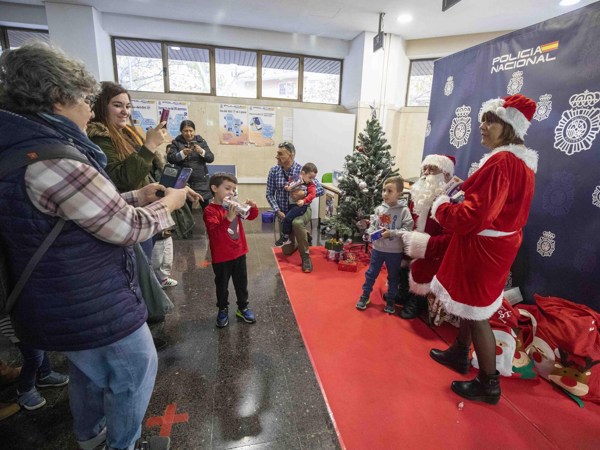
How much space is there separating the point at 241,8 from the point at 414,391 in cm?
605

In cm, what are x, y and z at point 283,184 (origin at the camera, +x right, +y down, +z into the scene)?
(-22, -54, 410)

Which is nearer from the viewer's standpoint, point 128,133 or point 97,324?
point 97,324

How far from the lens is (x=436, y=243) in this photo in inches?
97.7

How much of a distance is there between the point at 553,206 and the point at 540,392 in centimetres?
134

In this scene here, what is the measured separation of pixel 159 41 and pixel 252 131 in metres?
2.50

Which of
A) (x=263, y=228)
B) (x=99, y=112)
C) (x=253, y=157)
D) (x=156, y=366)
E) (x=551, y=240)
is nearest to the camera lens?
(x=156, y=366)

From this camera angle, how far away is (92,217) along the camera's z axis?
0.98 m

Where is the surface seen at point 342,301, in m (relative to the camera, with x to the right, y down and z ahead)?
(0.44, 0.79, 3.13)

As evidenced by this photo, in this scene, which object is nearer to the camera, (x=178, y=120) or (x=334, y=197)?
(x=334, y=197)

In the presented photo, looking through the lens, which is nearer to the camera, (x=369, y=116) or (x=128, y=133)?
(x=128, y=133)

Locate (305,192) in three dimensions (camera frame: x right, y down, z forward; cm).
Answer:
(8, -42, 397)

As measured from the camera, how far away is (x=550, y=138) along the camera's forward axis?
7.48ft

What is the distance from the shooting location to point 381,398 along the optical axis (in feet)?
6.44

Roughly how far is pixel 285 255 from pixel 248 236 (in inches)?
43.0

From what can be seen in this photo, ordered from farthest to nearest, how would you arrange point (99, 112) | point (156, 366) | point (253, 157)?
point (253, 157) → point (99, 112) → point (156, 366)

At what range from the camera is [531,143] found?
7.91 ft

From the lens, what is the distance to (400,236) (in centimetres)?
271

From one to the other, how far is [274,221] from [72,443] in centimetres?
348

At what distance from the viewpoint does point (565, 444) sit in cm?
167

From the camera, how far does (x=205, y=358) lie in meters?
2.30

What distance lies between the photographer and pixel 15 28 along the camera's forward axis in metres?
5.80

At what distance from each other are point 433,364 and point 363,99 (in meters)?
5.64
